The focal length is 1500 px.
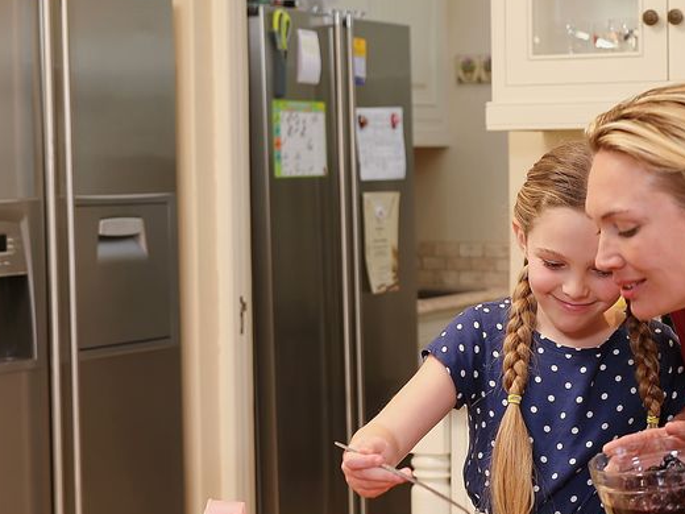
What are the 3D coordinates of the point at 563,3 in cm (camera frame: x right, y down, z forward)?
(49, -57, 333)

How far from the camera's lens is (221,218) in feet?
13.9

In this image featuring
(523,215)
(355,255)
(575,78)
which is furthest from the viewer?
(355,255)

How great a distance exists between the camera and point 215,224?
4.25 metres

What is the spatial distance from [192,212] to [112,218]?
0.32m

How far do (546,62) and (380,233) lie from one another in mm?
1666

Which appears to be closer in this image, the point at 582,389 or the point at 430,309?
the point at 582,389

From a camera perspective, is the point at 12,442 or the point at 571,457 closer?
the point at 571,457

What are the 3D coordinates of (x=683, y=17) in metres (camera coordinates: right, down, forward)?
(0.73, -0.51, 3.15)

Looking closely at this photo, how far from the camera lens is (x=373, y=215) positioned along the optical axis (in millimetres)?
4875

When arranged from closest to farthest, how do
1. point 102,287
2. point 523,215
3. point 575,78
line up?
point 523,215 → point 575,78 → point 102,287

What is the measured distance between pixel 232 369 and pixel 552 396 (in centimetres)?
224

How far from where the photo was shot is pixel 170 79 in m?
4.07

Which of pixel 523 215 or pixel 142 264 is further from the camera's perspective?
pixel 142 264

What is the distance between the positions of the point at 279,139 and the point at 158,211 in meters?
0.51

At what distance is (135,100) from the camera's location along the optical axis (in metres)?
3.98

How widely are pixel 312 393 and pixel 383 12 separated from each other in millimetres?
1719

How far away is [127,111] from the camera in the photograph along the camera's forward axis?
3.96m

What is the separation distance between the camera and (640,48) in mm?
3215

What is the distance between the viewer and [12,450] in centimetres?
369

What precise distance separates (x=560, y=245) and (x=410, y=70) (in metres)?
3.22

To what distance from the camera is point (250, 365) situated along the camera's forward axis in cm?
439

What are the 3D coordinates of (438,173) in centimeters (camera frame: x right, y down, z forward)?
(38, -33, 597)
